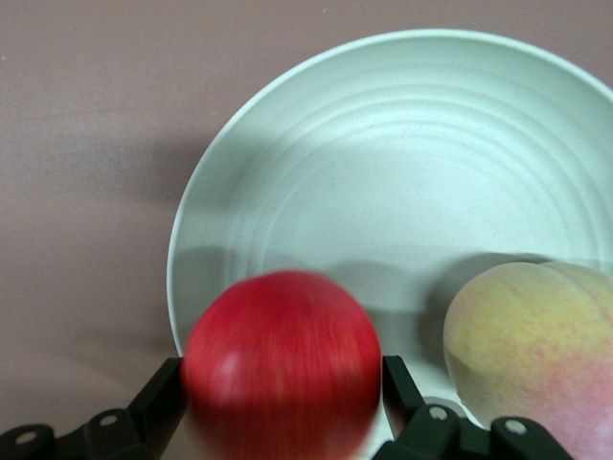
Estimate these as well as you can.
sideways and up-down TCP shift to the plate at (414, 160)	6.0 cm to the right, then 9.1 cm up
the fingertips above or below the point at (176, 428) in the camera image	above
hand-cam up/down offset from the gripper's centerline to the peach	3.0 cm up
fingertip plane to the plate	1.8 cm
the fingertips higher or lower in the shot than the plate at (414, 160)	lower
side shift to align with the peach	8.6 cm to the right
